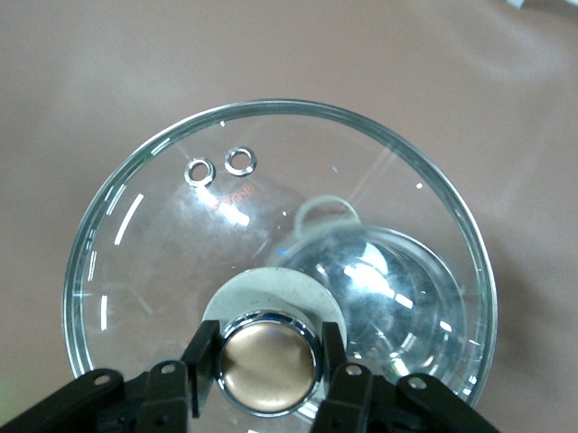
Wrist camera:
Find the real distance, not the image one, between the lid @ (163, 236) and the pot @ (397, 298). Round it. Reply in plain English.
Taking depth into account, the lid @ (163, 236) and the pot @ (397, 298) are 15 cm apart.

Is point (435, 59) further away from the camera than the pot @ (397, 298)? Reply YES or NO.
YES

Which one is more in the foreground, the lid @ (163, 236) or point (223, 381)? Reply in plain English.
Comparing the lid @ (163, 236) with point (223, 381), the nearer to the camera is point (223, 381).

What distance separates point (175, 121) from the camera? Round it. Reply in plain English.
The camera sees point (175, 121) at a depth of 49 cm.

